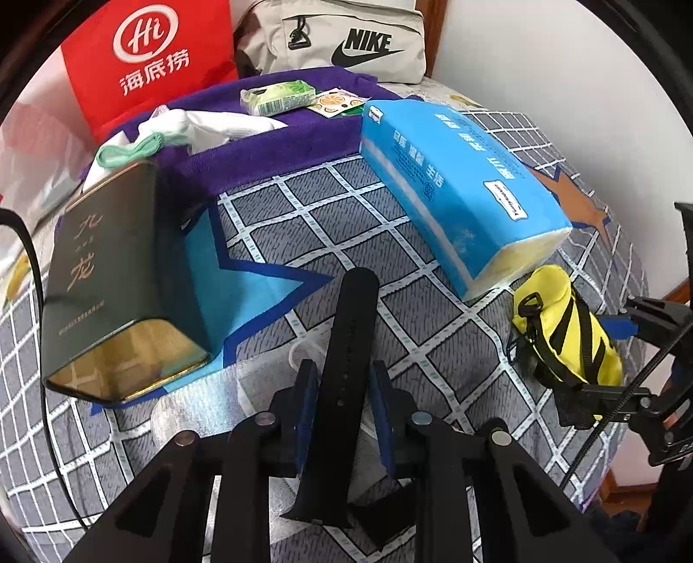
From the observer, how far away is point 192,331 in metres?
0.105

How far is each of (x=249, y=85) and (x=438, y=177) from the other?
0.305 m

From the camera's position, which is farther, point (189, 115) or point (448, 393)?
point (189, 115)

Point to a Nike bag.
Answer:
[346, 39]

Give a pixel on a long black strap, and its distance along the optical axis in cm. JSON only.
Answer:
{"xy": [351, 328], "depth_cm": 12.9}

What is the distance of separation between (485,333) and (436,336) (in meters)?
0.032

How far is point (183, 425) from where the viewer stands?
105 millimetres

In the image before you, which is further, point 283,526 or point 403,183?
point 403,183

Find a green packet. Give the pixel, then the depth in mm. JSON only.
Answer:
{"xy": [277, 93], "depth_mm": 214}

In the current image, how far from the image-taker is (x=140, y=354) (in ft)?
0.275

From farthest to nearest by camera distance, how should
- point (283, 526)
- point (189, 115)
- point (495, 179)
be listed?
point (189, 115) > point (495, 179) > point (283, 526)

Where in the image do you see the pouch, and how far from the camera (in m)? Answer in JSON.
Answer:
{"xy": [563, 328], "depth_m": 0.106}

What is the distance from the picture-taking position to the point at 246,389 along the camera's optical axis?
116 millimetres

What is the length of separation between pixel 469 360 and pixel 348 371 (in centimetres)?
6.7

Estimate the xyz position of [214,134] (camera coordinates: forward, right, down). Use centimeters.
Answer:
(16.4, -10.2, -13.3)

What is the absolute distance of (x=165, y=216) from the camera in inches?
4.51

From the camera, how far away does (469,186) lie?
0.115 meters

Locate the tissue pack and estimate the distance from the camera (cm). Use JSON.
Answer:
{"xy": [458, 182], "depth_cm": 11.8}

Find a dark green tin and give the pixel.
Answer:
(108, 277)

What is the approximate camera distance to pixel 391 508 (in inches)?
3.74

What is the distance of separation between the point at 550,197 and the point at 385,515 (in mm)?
204

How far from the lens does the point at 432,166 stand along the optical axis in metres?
0.127

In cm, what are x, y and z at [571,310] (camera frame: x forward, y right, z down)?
(11.1, 13.1, 0.6)
